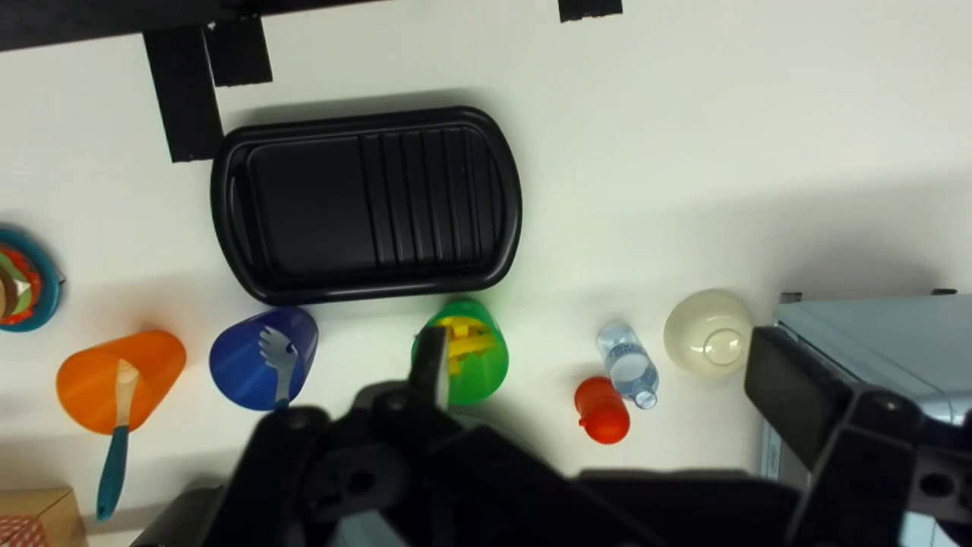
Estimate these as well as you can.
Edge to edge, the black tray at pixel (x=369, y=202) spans 151mm.
